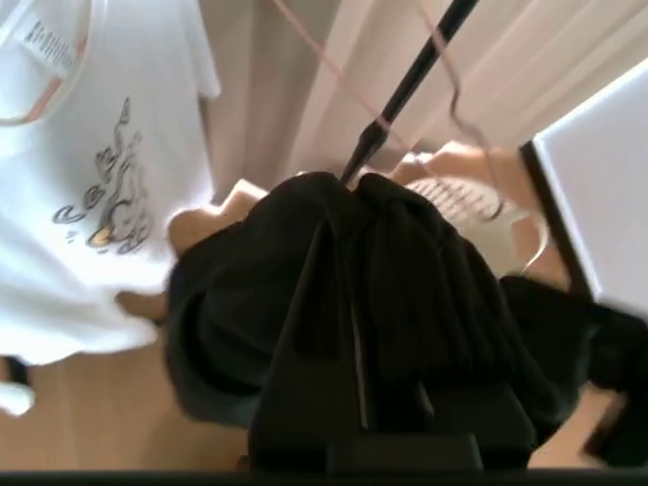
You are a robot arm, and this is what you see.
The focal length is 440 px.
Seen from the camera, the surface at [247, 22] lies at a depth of 68.4 centimetres.
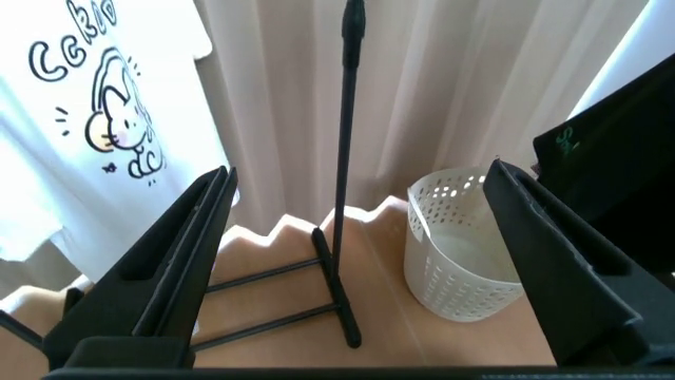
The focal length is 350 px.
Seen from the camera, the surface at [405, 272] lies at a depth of 106.2 centimetres.
